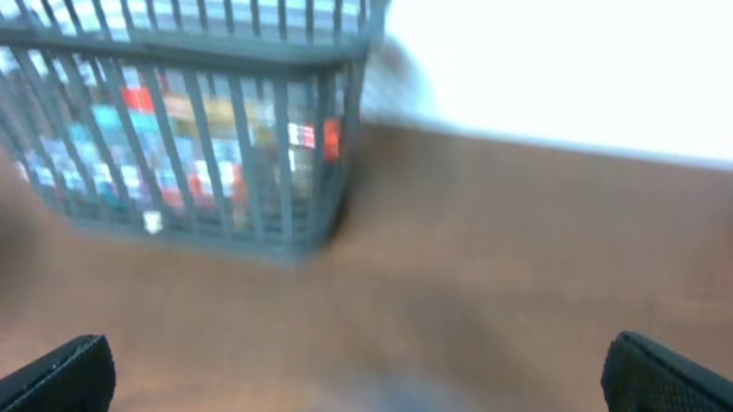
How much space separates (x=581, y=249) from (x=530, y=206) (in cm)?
9.7

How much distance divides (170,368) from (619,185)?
675 millimetres

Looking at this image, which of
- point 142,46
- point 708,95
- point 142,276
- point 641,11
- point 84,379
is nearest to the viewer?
point 84,379

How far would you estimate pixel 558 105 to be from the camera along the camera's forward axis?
744mm

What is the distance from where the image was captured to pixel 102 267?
1.715 feet

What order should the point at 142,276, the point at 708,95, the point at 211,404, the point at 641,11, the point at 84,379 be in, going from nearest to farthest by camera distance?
the point at 84,379, the point at 211,404, the point at 142,276, the point at 641,11, the point at 708,95

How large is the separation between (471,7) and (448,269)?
39.6 cm

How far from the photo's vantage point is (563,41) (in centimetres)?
68.1

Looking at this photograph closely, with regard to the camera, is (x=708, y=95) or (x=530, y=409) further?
(x=708, y=95)

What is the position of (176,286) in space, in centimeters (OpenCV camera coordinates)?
(-21.6, 9.1, 50.9)

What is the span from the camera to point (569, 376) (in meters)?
0.449

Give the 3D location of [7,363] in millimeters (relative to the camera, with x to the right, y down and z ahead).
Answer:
(-344, 152, 425)

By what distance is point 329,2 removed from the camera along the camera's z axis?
0.572 metres

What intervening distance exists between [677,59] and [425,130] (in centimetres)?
39.2

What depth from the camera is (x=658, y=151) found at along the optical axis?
76.3cm

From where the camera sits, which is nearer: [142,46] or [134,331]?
[142,46]

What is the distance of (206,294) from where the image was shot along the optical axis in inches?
19.79

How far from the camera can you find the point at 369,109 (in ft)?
2.650

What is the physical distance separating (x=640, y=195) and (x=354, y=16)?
504mm

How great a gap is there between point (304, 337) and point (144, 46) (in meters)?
0.306

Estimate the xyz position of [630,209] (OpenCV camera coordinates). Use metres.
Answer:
(0.390, 0.005, 0.667)

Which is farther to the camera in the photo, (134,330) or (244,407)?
(134,330)

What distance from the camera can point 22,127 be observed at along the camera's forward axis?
1.398ft
